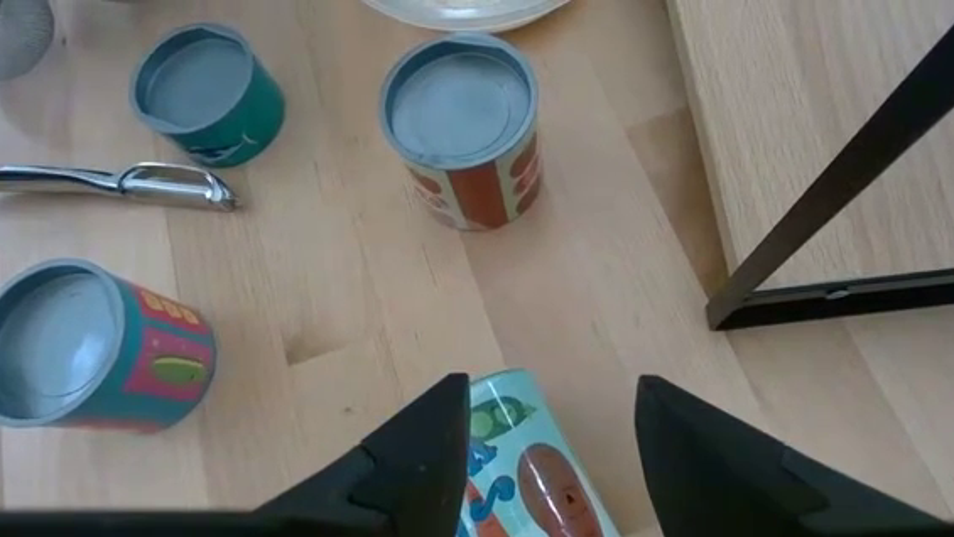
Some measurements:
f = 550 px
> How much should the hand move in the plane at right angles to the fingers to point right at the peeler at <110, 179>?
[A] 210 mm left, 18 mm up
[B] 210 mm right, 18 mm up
A
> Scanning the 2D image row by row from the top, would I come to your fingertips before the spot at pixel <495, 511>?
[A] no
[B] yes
B
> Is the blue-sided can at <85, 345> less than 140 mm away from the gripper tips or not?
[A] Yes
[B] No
B
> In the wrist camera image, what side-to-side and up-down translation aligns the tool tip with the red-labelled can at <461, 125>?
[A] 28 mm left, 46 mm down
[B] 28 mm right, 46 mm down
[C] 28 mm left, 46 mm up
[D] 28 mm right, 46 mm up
C
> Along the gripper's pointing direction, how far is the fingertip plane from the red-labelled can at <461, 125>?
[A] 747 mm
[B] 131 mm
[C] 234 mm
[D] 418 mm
B
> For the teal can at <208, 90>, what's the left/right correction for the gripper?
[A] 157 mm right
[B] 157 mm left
B
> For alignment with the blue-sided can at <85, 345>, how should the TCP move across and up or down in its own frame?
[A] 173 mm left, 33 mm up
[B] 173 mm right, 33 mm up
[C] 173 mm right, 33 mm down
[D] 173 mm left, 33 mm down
D
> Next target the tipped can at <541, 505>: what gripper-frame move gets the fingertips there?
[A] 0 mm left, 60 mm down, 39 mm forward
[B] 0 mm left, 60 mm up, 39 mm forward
A
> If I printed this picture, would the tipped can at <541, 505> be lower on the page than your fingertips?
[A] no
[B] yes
B
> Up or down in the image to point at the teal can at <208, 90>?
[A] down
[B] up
B
